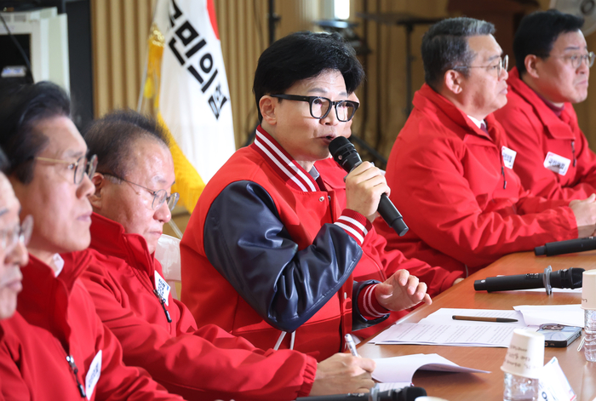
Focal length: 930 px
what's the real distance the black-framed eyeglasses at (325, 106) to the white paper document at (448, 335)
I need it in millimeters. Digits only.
532
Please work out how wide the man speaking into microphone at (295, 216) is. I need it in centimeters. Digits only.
48.8
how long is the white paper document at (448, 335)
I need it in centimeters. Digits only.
26.2
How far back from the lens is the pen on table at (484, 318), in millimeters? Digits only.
1799
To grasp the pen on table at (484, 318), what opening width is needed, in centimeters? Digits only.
1.0
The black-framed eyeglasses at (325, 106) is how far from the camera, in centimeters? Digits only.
191.2
